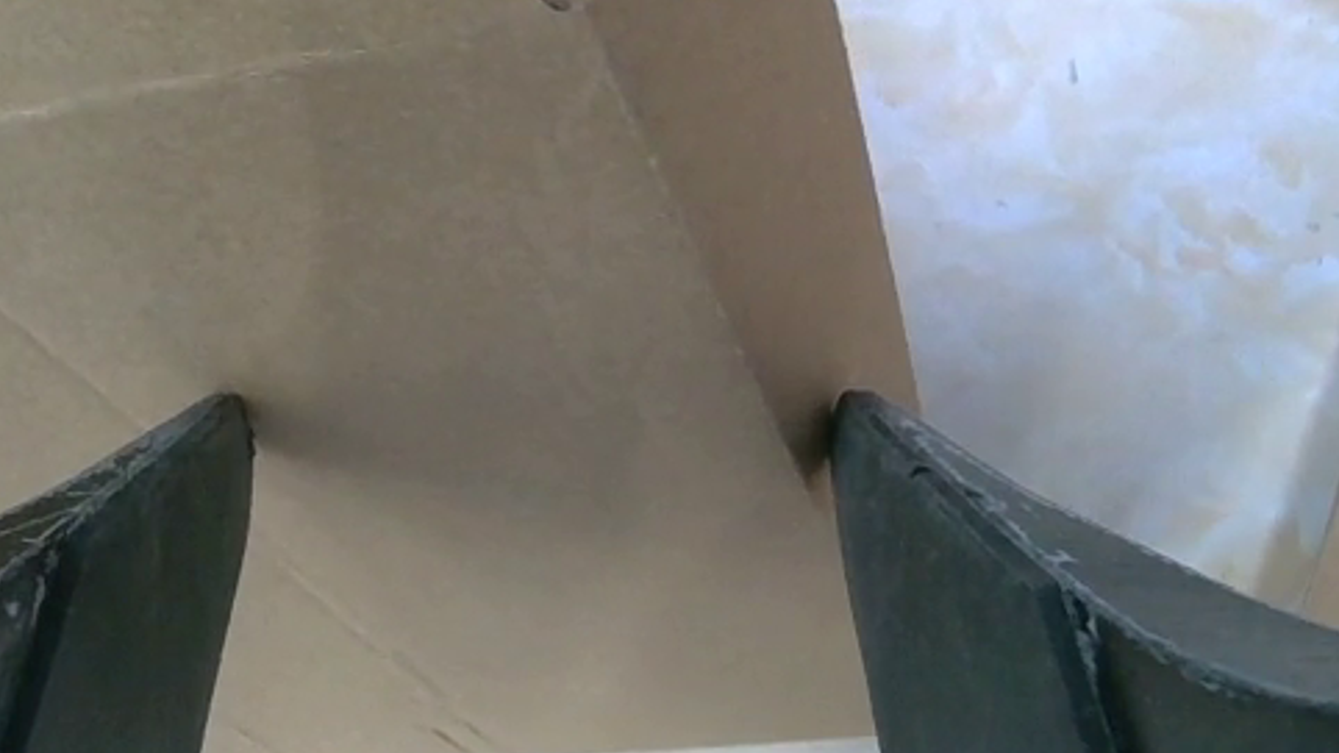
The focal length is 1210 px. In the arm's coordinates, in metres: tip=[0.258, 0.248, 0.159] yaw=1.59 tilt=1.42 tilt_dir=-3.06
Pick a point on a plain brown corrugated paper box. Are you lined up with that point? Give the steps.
Plain brown corrugated paper box: at (248, 51)
Spot straight below the gripper: (540, 421)
Offset right in the image ≈ -0.001 m
Offset up in the image ≈ 0.011 m
Image right, in the arm's axes = (cos(yaw), sin(yaw)) = (cos(1.59), sin(1.59)) = (-0.019, 1.000)
Image up, in the arm's axes = (-sin(yaw), cos(yaw)) = (-1.000, -0.019)
Move = offset right × image right + offset up × image up = -0.001 × (-0.019, 1.000) + 0.011 × (-1.000, -0.019) = (-0.011, -0.001) m
New position = tip + move = (0.258, 0.248) + (-0.011, -0.001) = (0.247, 0.247) m
Distance to move = √((-0.011)² + (-0.001)²) = 0.011 m
Lined up (within 0.02 m)? 0.011 < 0.02, so yes
